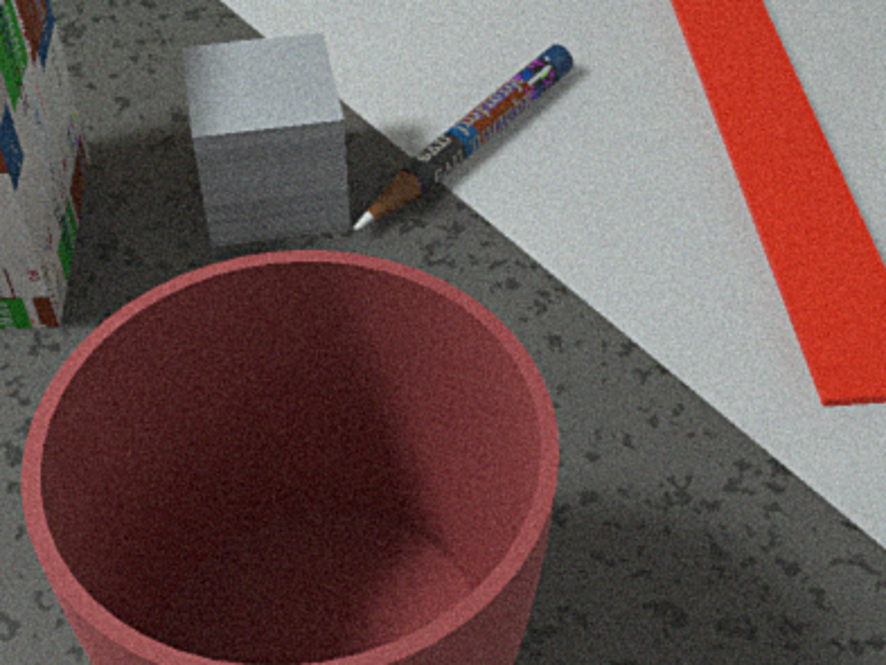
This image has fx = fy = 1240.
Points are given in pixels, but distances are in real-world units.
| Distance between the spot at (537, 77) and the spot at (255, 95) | 111 millimetres |
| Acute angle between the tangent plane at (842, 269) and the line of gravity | 90° |
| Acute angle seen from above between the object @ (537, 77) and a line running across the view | 52° |
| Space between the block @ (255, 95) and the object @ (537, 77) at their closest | 4 millimetres |
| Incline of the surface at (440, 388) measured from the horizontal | 87° |
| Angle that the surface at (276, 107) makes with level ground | 0° |
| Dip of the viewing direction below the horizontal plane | 48° |
